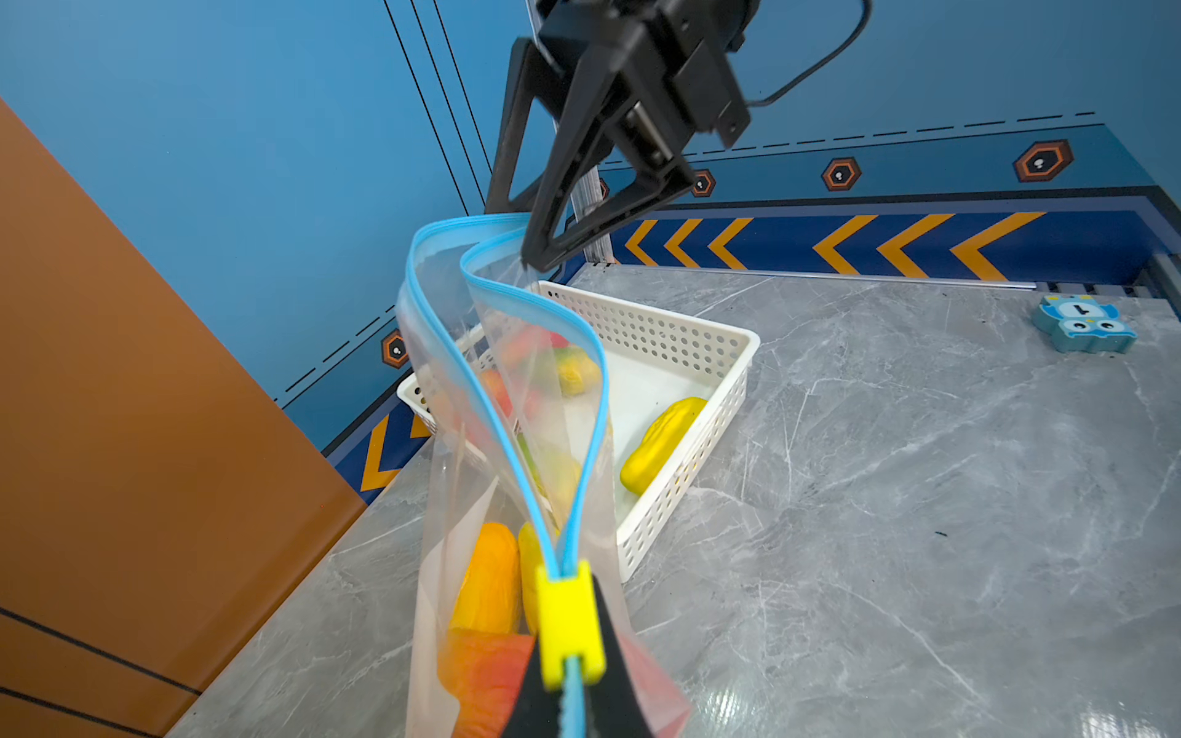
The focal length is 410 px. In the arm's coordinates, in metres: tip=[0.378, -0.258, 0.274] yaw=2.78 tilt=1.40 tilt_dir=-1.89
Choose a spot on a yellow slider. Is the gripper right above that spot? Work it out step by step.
Yellow slider: at (570, 628)
Spot straight below the gripper: (579, 596)
Offset right in the picture ≈ 0.003 m
Offset up in the picture ≈ -0.013 m
Picture right, in the arm's axes = (cos(yaw), sin(yaw)) = (cos(2.78), sin(2.78)) = (-0.935, 0.354)
Picture up, in the arm's axes = (-sin(yaw), cos(yaw)) = (-0.354, -0.935)
Move = offset right * picture right + offset up * picture up = 0.003 * (-0.935, 0.354) + (-0.013) * (-0.354, -0.935) = (0.002, 0.013) m
New position = tip + move = (0.378, -0.258) + (0.002, 0.013) = (0.380, -0.245) m
Length of the move = sqrt(0.002^2 + 0.013^2) = 0.013 m
Lined up (within 0.02 m)? 0.013 < 0.02, so yes
